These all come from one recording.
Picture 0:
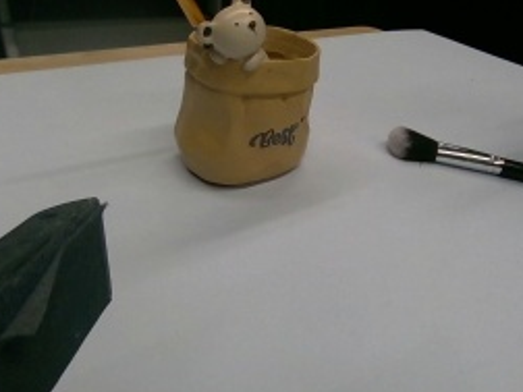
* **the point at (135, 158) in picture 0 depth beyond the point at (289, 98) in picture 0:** 38mm
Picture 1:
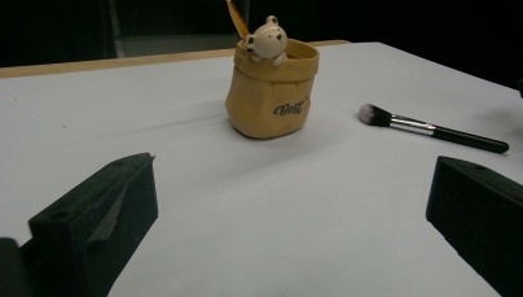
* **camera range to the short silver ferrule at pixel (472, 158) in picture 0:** 312mm
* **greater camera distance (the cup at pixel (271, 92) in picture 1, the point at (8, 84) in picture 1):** the point at (8, 84) in picture 1
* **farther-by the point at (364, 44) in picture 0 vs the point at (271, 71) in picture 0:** 336mm
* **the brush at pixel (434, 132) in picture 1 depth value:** 302mm
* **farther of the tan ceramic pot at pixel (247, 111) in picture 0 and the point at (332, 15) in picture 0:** the point at (332, 15) in picture 0
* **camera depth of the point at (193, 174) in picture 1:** 221mm
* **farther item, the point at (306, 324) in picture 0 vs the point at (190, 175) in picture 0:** the point at (190, 175) in picture 0
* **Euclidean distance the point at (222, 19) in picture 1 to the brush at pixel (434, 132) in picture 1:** 1679mm
